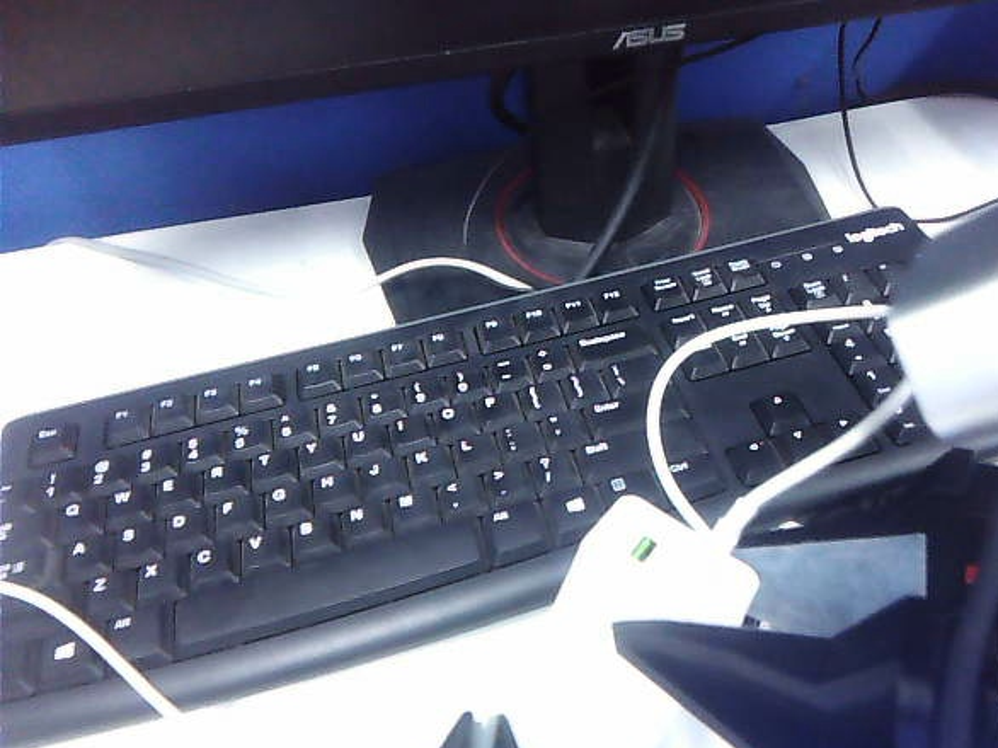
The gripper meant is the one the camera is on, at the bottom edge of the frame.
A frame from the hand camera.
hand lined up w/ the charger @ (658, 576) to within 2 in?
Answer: no
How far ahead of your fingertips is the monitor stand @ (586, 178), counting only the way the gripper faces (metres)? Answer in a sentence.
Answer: Along the tool axis, the monitor stand @ (586, 178) sits beyond the tool tip by 0.347 m.
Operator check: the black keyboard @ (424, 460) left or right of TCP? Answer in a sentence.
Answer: To reach the black keyboard @ (424, 460), the hand has to go left.
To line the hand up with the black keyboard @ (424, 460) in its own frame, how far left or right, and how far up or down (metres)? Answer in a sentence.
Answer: The alignment correction needed for the black keyboard @ (424, 460) in the gripper's frame is 0.047 m left and 0.089 m down.
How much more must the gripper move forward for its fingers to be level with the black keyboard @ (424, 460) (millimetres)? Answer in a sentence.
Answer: Only counting the approach direction, the black keyboard @ (424, 460) is forward of the fingertip plane by 197 mm.
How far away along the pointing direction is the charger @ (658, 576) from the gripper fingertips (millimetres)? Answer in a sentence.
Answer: Looking down the gripper's axis, the fingertips are behind the charger @ (658, 576) by 93 mm.
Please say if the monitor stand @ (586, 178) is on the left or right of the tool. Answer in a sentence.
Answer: With respect to the fingers, the monitor stand @ (586, 178) is located on the right.
